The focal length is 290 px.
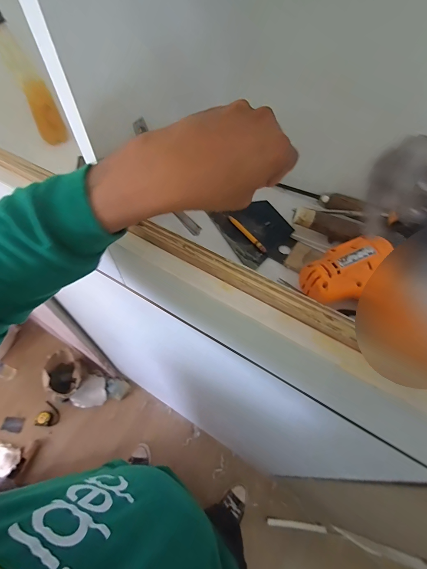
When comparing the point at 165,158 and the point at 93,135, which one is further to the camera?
the point at 93,135

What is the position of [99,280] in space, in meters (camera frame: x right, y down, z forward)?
(-0.473, -0.015, 1.186)

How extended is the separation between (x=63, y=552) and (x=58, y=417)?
140.3cm

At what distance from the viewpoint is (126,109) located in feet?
0.887

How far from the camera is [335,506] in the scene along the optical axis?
3.751 ft

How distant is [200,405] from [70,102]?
1.332 metres

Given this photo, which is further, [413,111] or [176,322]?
[176,322]

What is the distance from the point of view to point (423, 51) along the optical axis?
1.221 ft

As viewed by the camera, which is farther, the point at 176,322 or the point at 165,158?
the point at 176,322

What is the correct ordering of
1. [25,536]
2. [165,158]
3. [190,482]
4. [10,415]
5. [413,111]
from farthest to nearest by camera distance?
[10,415] > [190,482] > [413,111] > [25,536] > [165,158]

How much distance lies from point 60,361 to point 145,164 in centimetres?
158.5

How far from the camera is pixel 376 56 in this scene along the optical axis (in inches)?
15.42

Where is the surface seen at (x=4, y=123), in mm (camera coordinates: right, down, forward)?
(-389, -299, 532)

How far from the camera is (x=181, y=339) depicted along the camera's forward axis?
131.0cm

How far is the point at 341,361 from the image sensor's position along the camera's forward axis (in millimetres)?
252

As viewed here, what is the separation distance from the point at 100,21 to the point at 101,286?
3.494 ft

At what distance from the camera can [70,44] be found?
19.9 centimetres

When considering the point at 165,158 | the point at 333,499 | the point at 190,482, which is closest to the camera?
the point at 165,158

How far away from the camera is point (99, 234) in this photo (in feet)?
0.734

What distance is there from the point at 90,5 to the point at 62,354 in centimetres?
149.6

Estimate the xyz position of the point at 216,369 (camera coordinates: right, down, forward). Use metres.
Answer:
(0.015, 0.381, 1.287)

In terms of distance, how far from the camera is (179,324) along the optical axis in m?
1.309

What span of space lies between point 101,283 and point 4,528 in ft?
3.426
